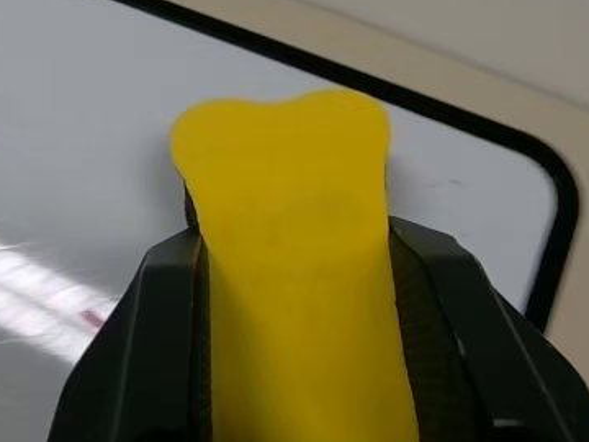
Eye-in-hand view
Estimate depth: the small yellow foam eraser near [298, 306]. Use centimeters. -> 9.2 centimetres.
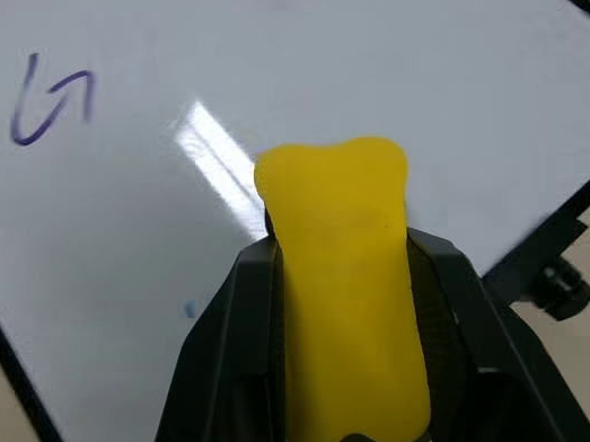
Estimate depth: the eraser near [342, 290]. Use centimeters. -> 8.8 centimetres.
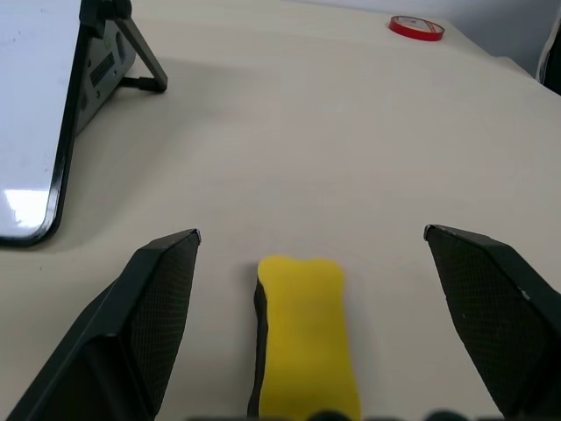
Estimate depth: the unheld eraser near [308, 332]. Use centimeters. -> 13.0 centimetres.
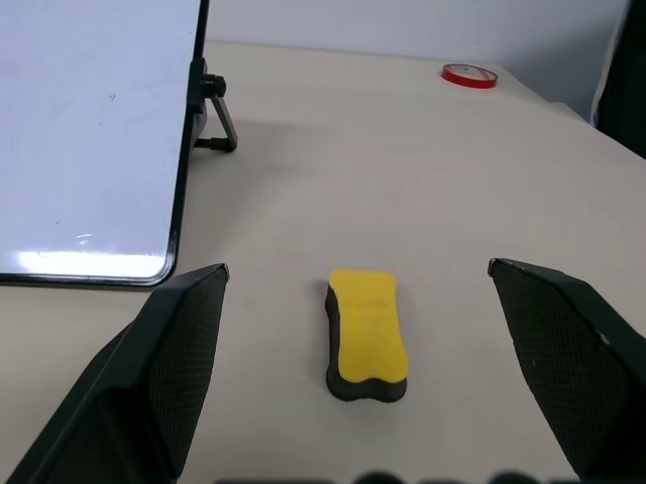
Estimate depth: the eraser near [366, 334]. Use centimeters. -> 19.0 centimetres.
